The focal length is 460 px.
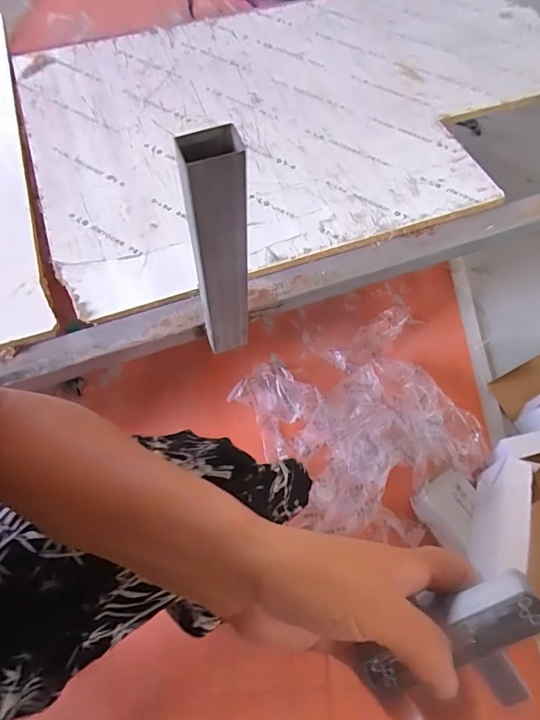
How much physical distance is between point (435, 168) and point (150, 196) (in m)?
0.561

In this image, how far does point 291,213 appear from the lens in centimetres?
85.0

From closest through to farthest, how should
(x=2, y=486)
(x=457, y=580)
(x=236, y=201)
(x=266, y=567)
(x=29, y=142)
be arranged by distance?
(x=266, y=567)
(x=457, y=580)
(x=2, y=486)
(x=236, y=201)
(x=29, y=142)

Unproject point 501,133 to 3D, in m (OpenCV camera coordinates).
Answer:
(0.654, -0.639, 1.303)

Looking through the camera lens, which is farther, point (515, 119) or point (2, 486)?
point (515, 119)

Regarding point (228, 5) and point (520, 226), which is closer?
point (520, 226)

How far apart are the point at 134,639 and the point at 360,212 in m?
0.815

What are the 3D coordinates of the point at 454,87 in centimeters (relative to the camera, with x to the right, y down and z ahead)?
(40.4, -59.7, 101.1)

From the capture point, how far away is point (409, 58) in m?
1.133

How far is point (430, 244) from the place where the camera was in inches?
32.66

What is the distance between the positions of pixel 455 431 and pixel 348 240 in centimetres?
38.6

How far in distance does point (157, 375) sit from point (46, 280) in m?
0.290

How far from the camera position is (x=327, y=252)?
81.0 cm

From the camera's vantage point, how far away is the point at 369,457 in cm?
76.4

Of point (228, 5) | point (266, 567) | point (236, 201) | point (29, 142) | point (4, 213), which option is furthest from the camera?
point (228, 5)

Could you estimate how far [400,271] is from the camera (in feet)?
2.753

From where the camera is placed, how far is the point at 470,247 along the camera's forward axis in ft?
2.844

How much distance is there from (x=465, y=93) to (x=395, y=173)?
1.069ft

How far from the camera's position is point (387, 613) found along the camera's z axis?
20.7 centimetres

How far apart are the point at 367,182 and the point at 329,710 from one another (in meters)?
0.896

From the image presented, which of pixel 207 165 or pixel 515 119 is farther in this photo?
pixel 515 119

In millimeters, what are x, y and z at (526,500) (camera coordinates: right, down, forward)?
(395, 216, 709)

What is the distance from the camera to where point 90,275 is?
2.550 feet
